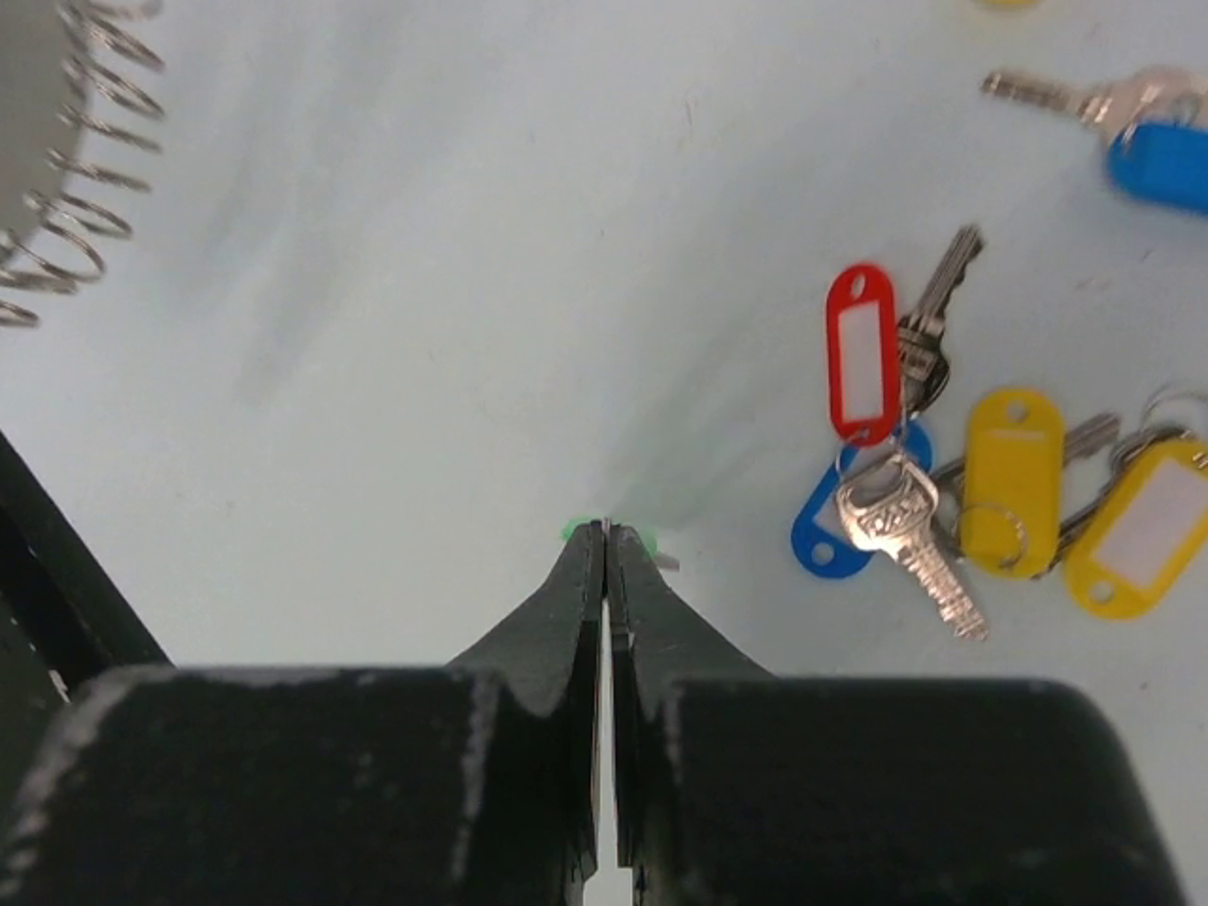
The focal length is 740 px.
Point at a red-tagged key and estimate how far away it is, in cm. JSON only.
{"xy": [861, 312], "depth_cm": 19.5}
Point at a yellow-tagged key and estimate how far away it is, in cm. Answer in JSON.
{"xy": [1016, 429], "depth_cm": 18.8}
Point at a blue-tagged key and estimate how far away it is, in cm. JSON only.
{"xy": [1159, 159], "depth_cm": 17.7}
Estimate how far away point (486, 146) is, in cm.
23.9
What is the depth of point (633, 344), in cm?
22.2
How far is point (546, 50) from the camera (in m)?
0.23
